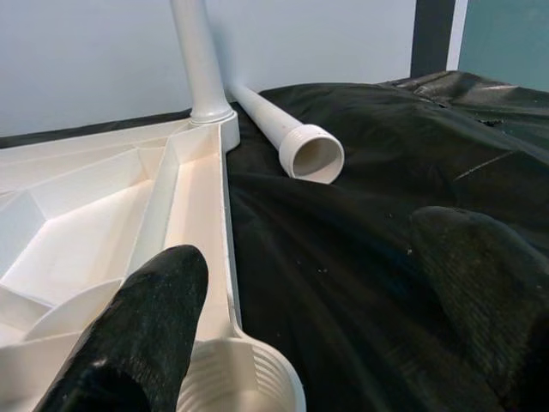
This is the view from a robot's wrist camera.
closer one? the spot at pixel <244, 275> / the spot at pixel <435, 369>
Answer:
the spot at pixel <435, 369>
How far back from the lens is the spot at pixel <464, 328>?
Answer:
7 centimeters
Distance between the spot at pixel <244, 275> and the spot at pixel <435, 369> please
Answer:
11 centimeters
Determine whether the spot at pixel <304, 92> is positioned at a distance of less than 24 centimeters from the camera.
Answer:
no
What depth would a depth sensor at the camera report for the spot at pixel <521, 362>?
Answer:
6 centimeters
How far from the camera would you say the spot at pixel <181, 318> is?
Answer:
8 centimeters
